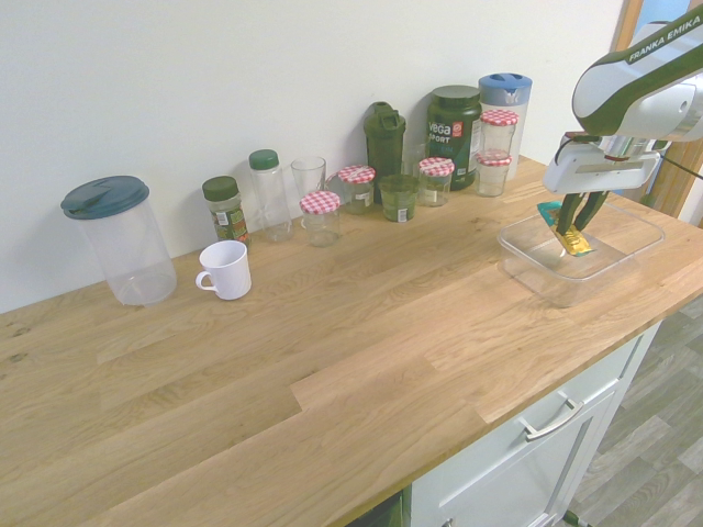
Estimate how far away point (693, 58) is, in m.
0.417
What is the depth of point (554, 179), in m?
0.689
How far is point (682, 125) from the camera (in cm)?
53.4
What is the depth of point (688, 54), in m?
0.421
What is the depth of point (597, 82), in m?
0.532
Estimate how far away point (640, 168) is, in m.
0.717
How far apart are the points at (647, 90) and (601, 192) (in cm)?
29.0
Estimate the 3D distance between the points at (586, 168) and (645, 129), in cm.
14.6
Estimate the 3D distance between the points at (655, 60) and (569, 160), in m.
0.215
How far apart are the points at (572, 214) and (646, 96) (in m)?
0.293
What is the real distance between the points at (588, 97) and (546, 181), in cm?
17.9
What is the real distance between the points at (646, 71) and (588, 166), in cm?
23.0
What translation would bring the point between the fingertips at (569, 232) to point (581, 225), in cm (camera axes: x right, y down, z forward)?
1.6, -1.1, -1.3
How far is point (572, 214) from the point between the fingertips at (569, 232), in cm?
5.6
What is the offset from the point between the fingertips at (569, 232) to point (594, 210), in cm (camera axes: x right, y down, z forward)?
2.6, -3.6, -3.8
